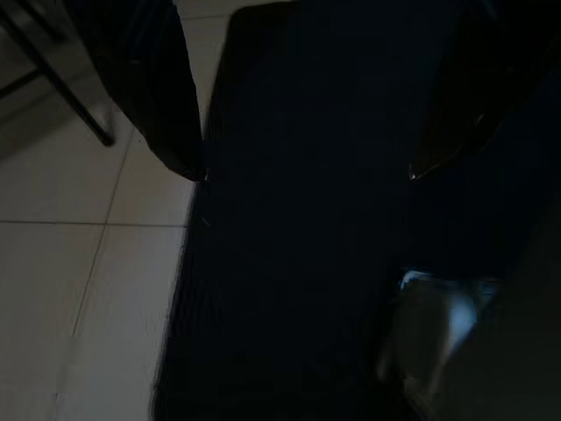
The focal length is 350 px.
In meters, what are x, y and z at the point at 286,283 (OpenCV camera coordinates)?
(0.008, 0.114, 0.604)

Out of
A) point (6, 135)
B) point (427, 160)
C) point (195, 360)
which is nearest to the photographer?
point (427, 160)

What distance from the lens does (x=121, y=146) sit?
785 millimetres

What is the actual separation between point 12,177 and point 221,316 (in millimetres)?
635

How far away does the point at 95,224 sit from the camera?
28.29 inches

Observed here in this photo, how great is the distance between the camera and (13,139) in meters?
0.849

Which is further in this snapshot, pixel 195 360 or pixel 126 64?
pixel 195 360

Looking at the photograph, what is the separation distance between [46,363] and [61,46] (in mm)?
807

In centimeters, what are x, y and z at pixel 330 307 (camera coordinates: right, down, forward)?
(8.2, 14.9, 57.8)

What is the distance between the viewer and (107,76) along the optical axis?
70 millimetres

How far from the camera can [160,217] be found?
0.690 meters

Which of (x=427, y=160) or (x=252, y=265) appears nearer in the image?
(x=427, y=160)

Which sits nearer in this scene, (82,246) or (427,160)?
(427,160)

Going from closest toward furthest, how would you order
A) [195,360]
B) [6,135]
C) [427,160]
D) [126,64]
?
[126,64] < [427,160] < [195,360] < [6,135]

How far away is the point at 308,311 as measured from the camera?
582mm

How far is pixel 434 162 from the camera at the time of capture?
0.097 meters

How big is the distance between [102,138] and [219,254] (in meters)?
0.412

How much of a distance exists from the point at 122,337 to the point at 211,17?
78.4 cm

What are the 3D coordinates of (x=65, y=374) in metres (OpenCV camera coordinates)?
(-0.390, 0.282, 0.617)

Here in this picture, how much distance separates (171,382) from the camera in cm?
57.7

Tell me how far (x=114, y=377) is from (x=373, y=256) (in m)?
0.496

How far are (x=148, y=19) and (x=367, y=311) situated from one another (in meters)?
0.555

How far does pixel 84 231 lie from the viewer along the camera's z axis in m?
0.718
